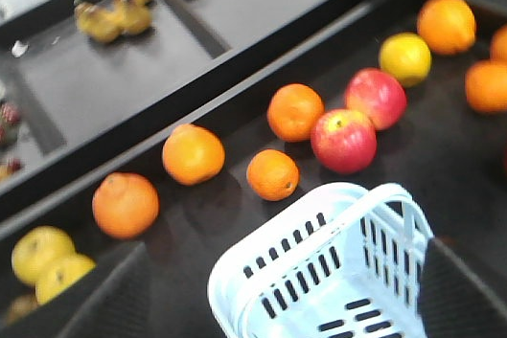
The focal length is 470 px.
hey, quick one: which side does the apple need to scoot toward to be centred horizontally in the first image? Left.
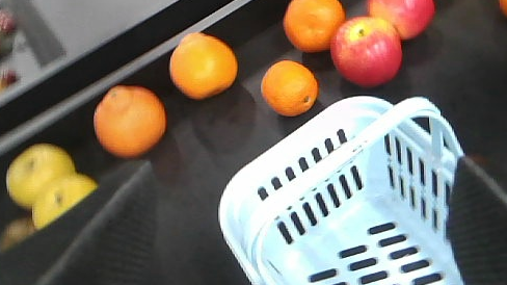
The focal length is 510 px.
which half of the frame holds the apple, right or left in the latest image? Right.
